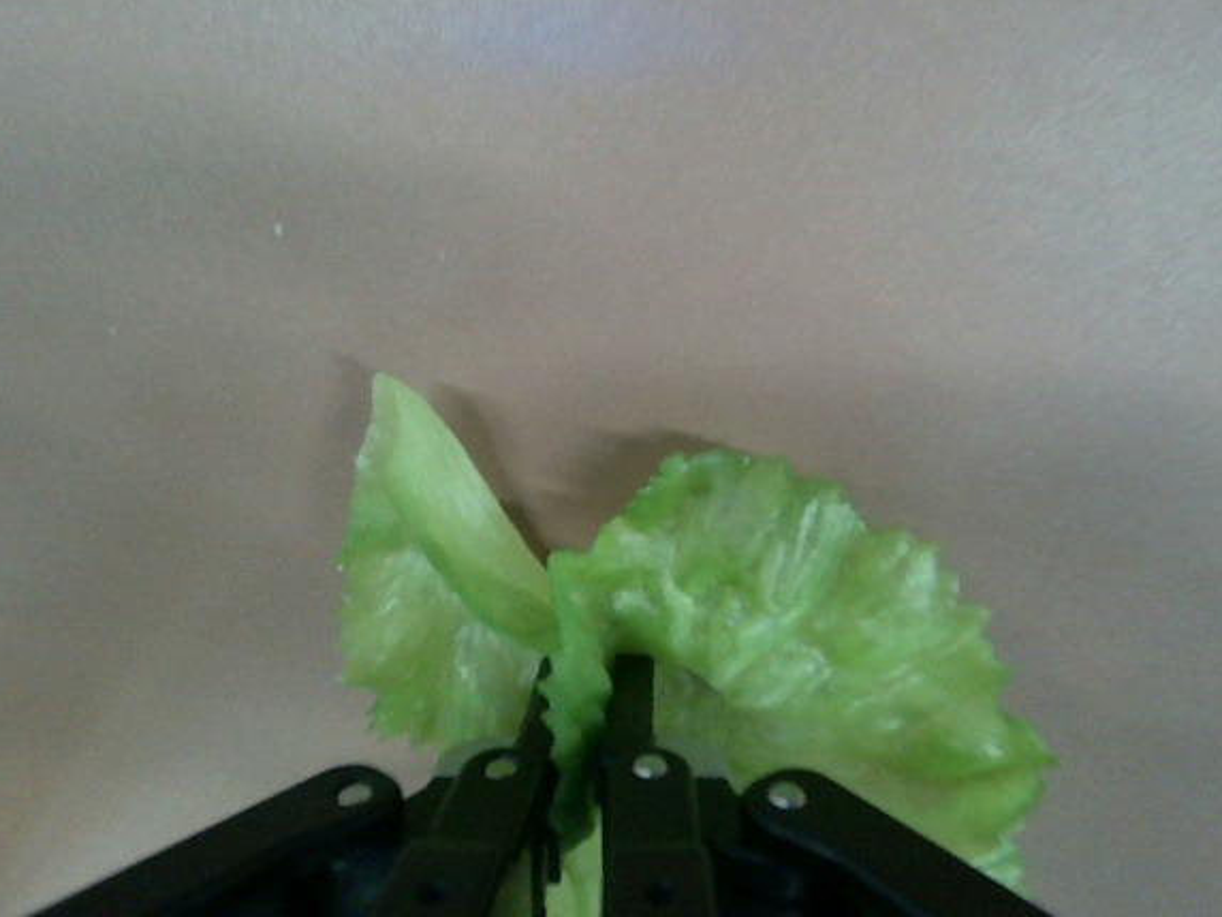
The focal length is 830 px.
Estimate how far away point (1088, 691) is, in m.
0.17
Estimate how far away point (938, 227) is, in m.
0.14
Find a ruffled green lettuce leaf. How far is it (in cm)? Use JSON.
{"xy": [778, 608], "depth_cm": 15.1}
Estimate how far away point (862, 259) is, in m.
0.15
